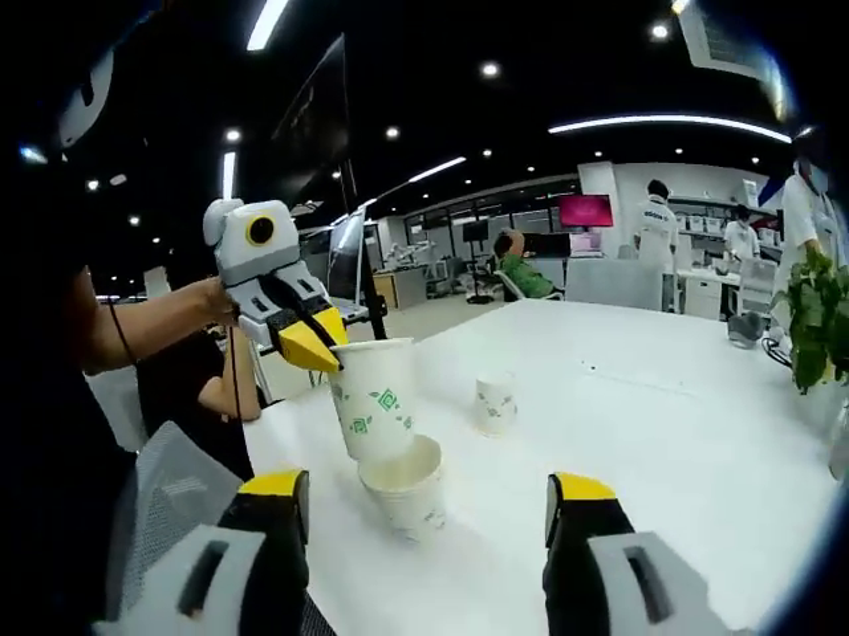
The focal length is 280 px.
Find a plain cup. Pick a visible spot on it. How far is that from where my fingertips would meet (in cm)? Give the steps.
Where the fingertips would meet: pixel (448, 454), depth ≈ 12.8 cm
Plain cup: pixel (496, 410), depth ≈ 37.2 cm
Ahead = object depth − fingertip depth = 37.2 − 12.8 = 24.4 cm
Right of the fingertips ≈ 8.8 cm
Down from the fingertips ≈ 4.2 cm
Straight-line distance = √(ahead² + right² + down²) = √(24.4² + 8.8² + 4.2²) = 26.3 cm
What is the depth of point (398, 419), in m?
0.18
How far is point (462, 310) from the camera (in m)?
4.23
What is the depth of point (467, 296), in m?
5.07
